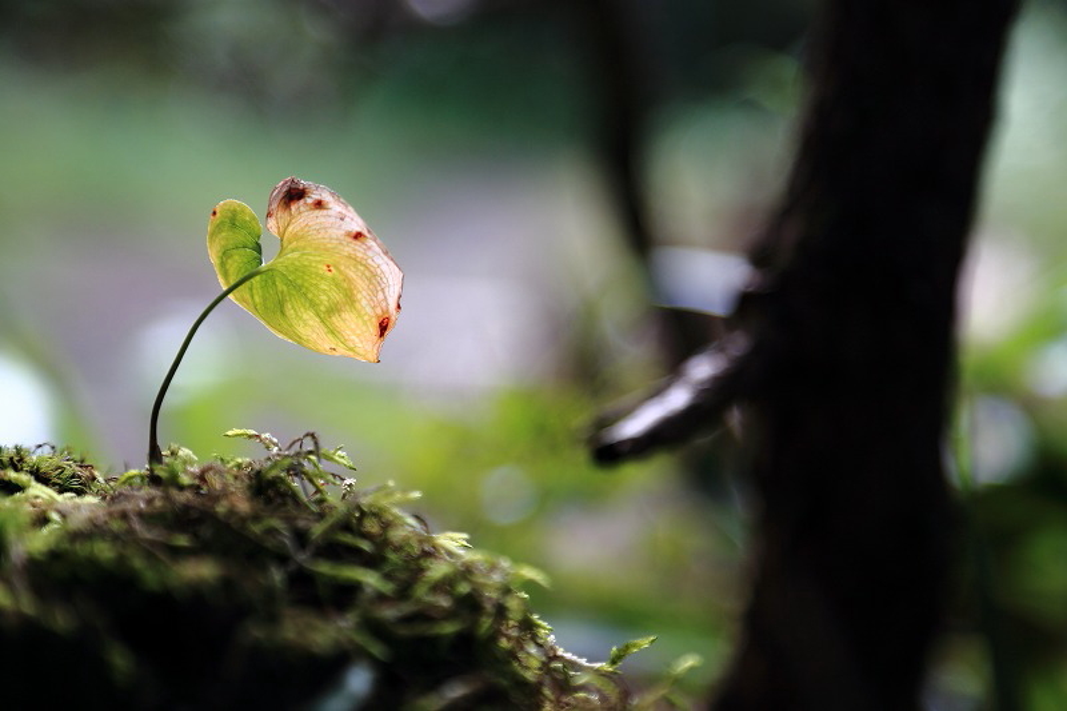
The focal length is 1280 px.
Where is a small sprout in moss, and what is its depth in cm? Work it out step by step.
Location: (300, 274)
Endpoints: (154, 404), (378, 239)
Size in pixels = sqrt((378 - 154)^2 + (404 - 239)^2) = 278 px
Actual size ≈ 5.4 cm
Depth = focal length * actual size / size in pixels = 1280 * 5.4 / 278 = 24.9 cm
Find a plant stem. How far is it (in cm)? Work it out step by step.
Location: (178, 360)
Endpoints: (148, 467), (260, 267)
Size in pixels = sqrt((260 - 148)^2 + (467 - 267)^2) = 229 px
Actual size ≈ 4.3 cm
Depth = focal length * actual size / size in pixels = 1280 * 4.3 / 229 = 24.0 cm
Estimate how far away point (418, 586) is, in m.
0.217
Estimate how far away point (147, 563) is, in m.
0.201
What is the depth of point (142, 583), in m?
0.199
